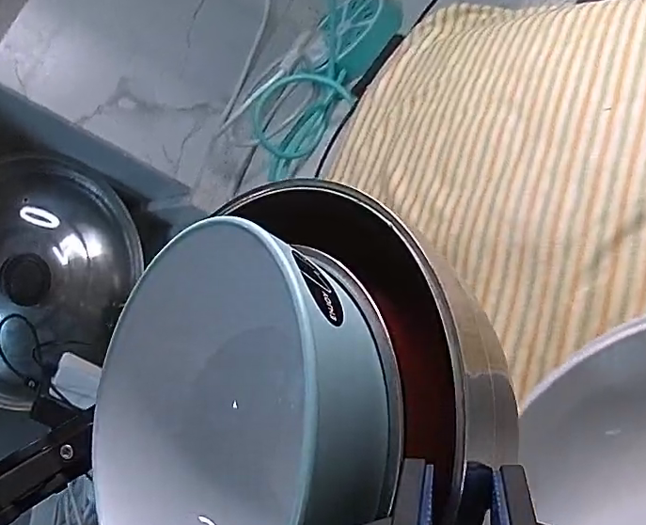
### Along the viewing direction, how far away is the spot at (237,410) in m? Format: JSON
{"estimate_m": 0.15}

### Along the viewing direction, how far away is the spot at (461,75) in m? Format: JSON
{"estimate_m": 0.38}

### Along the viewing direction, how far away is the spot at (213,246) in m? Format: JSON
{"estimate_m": 0.15}

